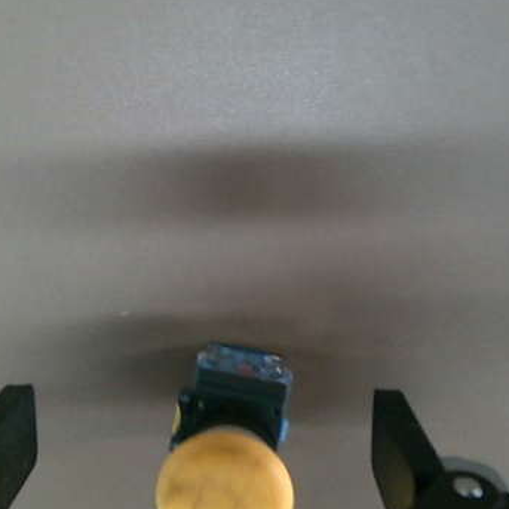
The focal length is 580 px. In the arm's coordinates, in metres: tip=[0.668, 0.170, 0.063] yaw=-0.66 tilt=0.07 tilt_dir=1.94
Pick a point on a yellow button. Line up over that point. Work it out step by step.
Yellow button: pixel (224, 485)
Going straight down, the gripper lands at: (222, 354)
Gap right in the image ≈ 0.005 m
Gap up in the image ≈ -0.020 m
Image right, in the arm's axes = (cos(yaw), sin(yaw)) = (cos(-0.66), sin(-0.66)) = (0.790, -0.613)
Image up, in the arm's axes = (-sin(yaw), cos(yaw)) = (0.613, 0.790)
Move = gap right * image right + gap up * image up = 0.005 * (0.790, -0.613) + (-0.020) * (0.613, 0.790) = (-0.008, -0.019) m
Goal = tip + move = (0.668, 0.170) + (-0.008, -0.019) = (0.660, 0.151) m
Distance to move = sqrt((-0.008)^2 + (-0.019)^2) = 0.021 m
Already lined up (within 0.02 m)? 0.021 >= 0.02, so no
